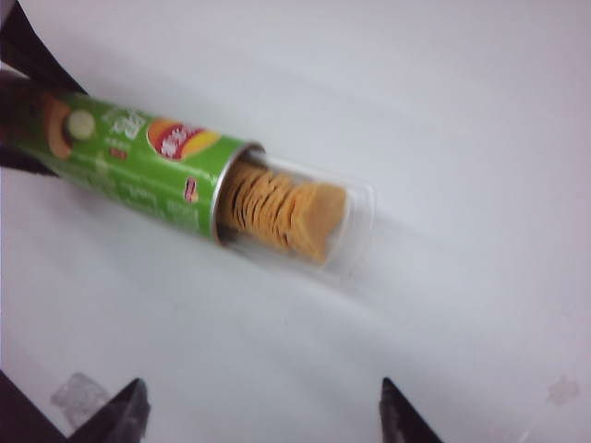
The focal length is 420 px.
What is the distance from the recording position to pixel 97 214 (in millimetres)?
350

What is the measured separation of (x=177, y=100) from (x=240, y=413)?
25.1 centimetres

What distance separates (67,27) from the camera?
424 millimetres

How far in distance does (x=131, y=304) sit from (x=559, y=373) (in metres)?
0.284

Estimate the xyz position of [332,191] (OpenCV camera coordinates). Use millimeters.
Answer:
(18, -16, 233)

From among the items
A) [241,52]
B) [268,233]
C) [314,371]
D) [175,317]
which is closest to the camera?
[268,233]

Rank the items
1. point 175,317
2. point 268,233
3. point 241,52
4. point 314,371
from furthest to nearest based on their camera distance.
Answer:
point 241,52
point 175,317
point 314,371
point 268,233

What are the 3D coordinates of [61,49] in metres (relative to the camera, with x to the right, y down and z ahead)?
(-0.237, -0.169, 0.417)

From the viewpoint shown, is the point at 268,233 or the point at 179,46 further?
the point at 179,46

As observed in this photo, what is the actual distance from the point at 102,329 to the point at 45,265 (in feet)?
0.274

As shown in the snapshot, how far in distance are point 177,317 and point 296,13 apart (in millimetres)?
259

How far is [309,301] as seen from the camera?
28.1 cm

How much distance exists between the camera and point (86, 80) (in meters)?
0.396

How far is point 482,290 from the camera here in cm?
25.3

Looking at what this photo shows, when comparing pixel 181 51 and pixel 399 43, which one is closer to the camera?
pixel 399 43

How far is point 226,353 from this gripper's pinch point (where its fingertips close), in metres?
0.203

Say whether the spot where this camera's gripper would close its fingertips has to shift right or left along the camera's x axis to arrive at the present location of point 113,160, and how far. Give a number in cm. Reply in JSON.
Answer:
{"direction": "left", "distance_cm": 10.4}

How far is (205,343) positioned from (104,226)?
0.134 m

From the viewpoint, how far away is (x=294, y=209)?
22.2 centimetres

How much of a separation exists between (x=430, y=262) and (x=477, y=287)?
0.031 meters

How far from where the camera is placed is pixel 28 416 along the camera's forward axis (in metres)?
0.312

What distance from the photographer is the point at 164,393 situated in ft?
0.955

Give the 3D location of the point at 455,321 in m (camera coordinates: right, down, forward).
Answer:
(0.093, 0.061, 0.253)

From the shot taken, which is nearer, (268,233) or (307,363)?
(268,233)

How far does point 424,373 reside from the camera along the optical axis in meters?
0.250

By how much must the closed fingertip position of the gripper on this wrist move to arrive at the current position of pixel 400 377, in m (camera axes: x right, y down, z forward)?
(0.069, 0.057, 0.157)

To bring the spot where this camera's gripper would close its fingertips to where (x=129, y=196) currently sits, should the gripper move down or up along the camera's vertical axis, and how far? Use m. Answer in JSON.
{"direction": "up", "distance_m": 0.052}
